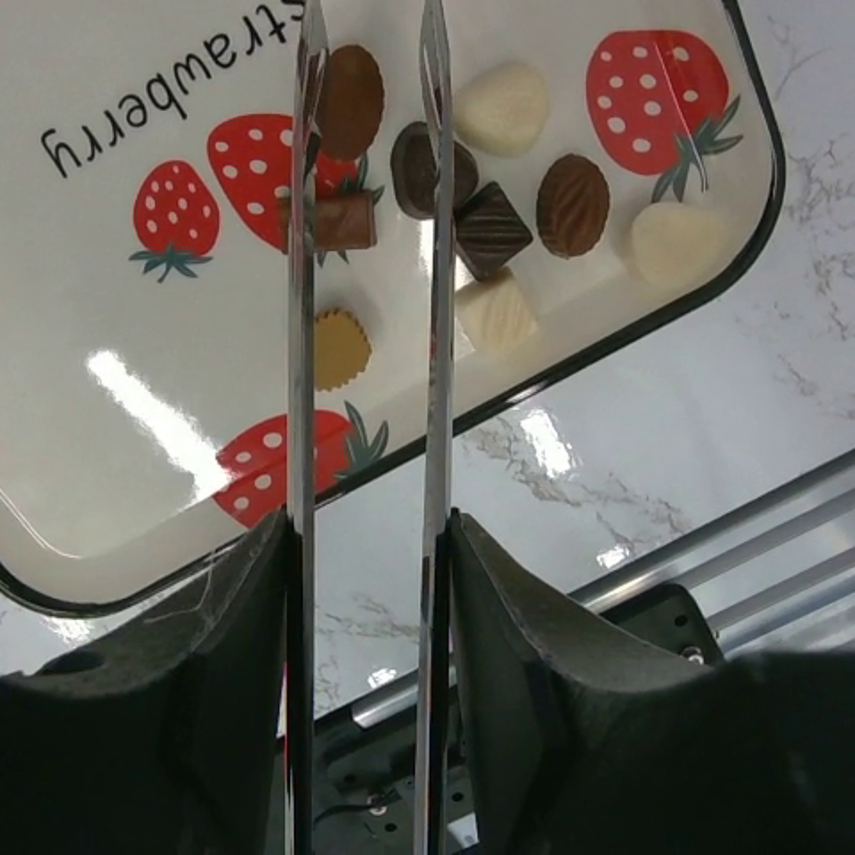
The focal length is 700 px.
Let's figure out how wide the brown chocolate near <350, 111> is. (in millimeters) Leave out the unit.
21
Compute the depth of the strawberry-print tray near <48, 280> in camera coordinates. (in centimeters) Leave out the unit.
26.6
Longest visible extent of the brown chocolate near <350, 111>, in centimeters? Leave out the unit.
3.5
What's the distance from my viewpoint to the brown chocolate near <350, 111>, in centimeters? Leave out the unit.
23.3
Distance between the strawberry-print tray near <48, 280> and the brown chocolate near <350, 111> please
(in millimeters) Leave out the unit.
131
